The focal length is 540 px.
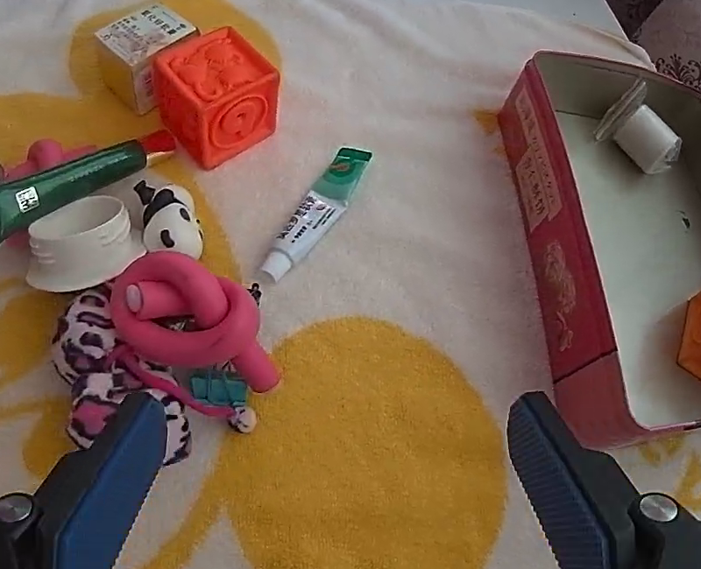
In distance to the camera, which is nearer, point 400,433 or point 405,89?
point 400,433

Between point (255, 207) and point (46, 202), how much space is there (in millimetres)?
115

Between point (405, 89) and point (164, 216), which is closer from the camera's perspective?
point (164, 216)

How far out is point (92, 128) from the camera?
29.8 centimetres

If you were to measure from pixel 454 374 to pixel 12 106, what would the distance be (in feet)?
1.063

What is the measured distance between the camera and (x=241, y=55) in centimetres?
27.9

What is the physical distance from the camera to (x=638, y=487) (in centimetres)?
25.9

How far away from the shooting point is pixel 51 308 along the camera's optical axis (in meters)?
0.248

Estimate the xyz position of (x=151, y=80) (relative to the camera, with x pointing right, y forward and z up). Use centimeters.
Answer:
(-11.9, 29.1, 12.2)

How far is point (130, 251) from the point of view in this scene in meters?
0.245

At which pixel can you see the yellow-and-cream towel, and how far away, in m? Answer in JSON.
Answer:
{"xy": [372, 479], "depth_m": 0.243}

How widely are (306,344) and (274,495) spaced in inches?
3.01

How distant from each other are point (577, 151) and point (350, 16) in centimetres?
19.8

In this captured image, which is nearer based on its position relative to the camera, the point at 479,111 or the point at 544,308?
the point at 544,308

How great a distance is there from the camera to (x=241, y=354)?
225 mm

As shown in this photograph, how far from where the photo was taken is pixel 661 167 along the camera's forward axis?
0.348 m

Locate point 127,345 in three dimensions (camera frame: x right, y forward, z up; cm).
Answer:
(-9.5, 21.7, -2.7)

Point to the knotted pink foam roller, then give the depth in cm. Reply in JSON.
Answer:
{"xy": [188, 317], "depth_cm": 22.4}

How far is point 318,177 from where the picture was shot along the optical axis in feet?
1.014
